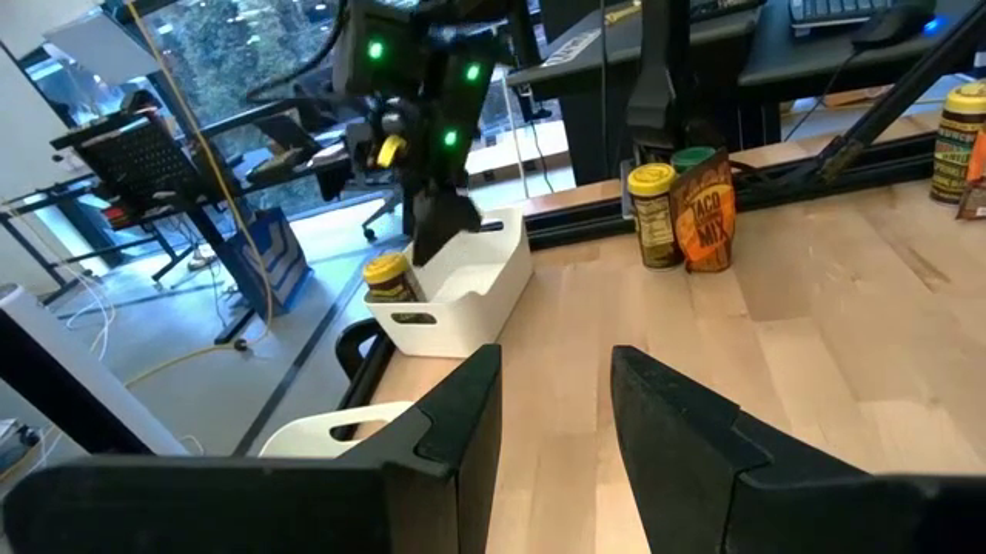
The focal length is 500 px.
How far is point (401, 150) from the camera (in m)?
0.426
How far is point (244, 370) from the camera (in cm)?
237.4
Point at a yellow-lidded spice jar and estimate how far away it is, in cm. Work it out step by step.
Pixel: (652, 177)
Edge pixels: (650, 163), (658, 268)
Apparent span = sqrt((658 - 650)^2 + (268 - 163)^2) = 105 px
Real span: about 11.4 cm
Distance = focal length * real span / apparent span = 500 * 11.4 / 105 = 54.3 cm
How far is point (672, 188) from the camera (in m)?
0.496
